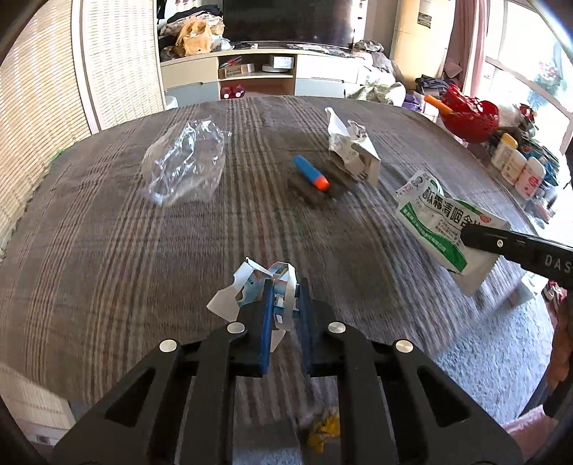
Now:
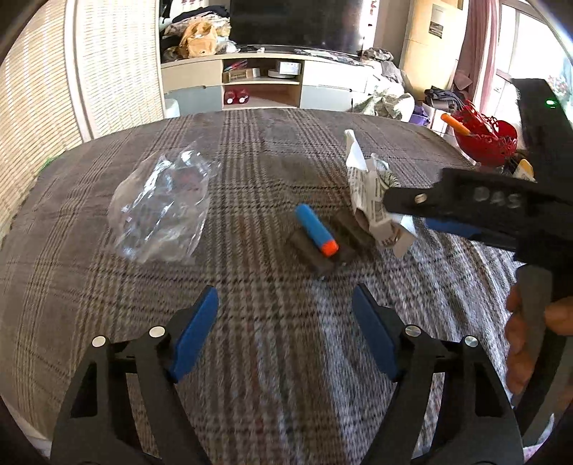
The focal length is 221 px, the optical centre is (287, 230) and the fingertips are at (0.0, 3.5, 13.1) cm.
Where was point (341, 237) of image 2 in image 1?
[330, 179]
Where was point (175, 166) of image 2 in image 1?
[197, 131]
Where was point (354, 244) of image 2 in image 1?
[340, 184]
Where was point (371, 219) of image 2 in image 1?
[345, 159]
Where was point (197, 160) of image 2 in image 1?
[213, 129]
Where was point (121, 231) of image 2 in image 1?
[154, 178]
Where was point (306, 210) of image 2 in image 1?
[300, 158]
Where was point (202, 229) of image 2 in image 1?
[219, 179]
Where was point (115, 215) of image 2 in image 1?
[148, 167]
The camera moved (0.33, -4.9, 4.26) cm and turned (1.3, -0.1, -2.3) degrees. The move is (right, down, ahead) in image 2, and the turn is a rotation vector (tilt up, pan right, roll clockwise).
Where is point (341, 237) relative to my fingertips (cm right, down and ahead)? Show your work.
In image 1: (330, 179)
Lens distortion: small
With the camera's turn undone = (330, 179) rotated by (-1.3, 0.1, 2.3) degrees = (332, 186)
Parallax in y = 186 − 237 = -51 px
Pixels from centre = 186 − 230 = -44 px
Depth = (focal length × move down − pixels from centre × move ahead) ÷ parallax = (221 × (-4.9) − (-44) × 4.26) ÷ (-51) = (-1082.9 − (-187.44)) ÷ (-51) = -895.46 ÷ (-51) = 17.6 cm
Right of the camera = (x − centre x) × depth ÷ focal length = (341 − 287) × 17.6 ÷ 221 = 4.3 cm
Down from the camera = (y − centre y) × depth ÷ focal length = (237 − 230) × 17.6 ÷ 221 = 0.6 cm
From the fingertips = (right, down, depth) − fingertips = (4.3, 0.6, 17.6) − (0.0, 3.5, 13.1) = (4.3, -2.9, 4.5) cm
Between the fingers? no
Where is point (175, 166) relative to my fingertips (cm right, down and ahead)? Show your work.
In image 1: (197, 131)
Lens distortion: too large to triangulate
Depth ≈ 16.1 cm
Right of the camera ≈ -9.2 cm
Down from the camera ≈ -5.3 cm
From the fingertips = (right, down, depth) − fingertips = (-9.2, -5.3, 16.1) − (0.0, 3.5, 13.1) = (-9.2, -8.8, 3.0) cm
Between the fingers? no
